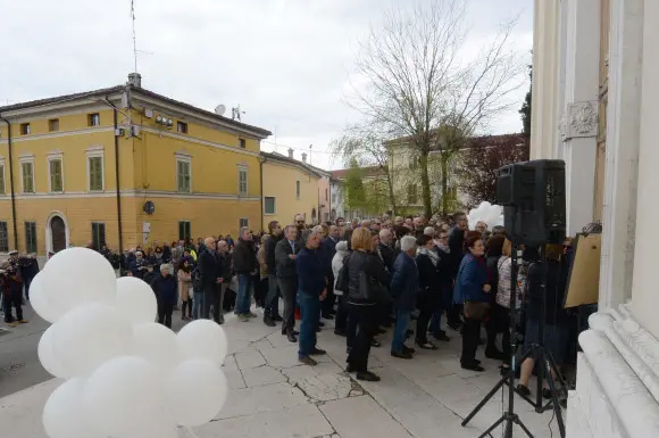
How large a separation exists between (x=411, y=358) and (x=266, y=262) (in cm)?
302

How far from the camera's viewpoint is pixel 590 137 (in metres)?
6.01

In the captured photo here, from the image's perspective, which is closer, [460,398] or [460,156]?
[460,398]

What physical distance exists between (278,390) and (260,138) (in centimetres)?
2451

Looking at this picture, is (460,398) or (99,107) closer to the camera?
(460,398)

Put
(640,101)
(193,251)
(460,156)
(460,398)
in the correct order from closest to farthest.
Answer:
(640,101) < (460,398) < (193,251) < (460,156)

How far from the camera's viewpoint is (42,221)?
803 inches

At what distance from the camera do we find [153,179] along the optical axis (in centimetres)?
1962

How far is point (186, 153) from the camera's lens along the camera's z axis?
71.2 ft

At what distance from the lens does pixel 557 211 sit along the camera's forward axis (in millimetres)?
3219

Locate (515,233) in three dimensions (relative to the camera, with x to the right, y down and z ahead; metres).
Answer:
(1.37, 0.12, 3.35)

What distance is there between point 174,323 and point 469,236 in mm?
6407

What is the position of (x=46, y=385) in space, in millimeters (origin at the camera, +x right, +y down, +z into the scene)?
(-3643, 2136, 5030)

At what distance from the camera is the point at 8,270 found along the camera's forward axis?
8762 mm

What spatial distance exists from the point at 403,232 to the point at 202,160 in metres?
17.1

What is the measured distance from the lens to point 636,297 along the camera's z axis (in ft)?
6.60

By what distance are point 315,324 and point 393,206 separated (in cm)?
1385

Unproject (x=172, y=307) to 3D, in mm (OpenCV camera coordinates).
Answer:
(-3138, 1768, 8115)

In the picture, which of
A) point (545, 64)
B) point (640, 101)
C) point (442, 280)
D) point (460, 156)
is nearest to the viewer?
point (640, 101)

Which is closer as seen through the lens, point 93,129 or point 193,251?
point 193,251

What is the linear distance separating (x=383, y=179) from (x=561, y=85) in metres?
12.6

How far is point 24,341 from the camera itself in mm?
7590

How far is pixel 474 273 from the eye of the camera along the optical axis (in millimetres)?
5114
